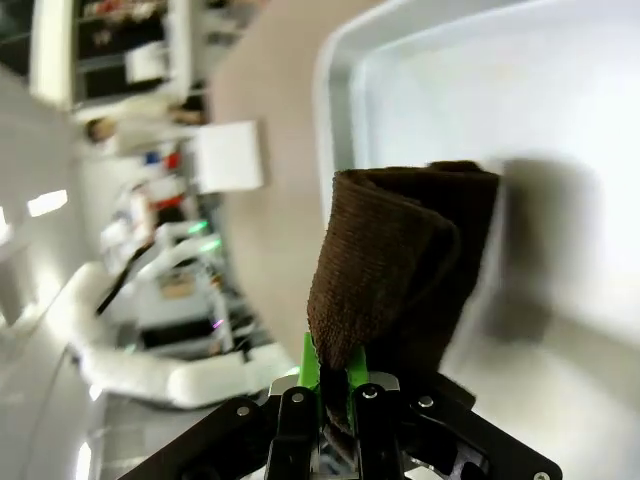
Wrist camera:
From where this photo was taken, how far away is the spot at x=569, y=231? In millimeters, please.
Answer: 140 mm.
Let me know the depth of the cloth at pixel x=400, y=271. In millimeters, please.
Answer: 108 mm.
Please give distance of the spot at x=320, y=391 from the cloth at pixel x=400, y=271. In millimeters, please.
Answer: 44 mm.
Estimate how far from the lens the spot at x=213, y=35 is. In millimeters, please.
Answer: 3471 mm.
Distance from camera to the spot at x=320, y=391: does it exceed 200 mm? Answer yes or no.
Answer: No.
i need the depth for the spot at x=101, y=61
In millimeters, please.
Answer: 4438 mm.
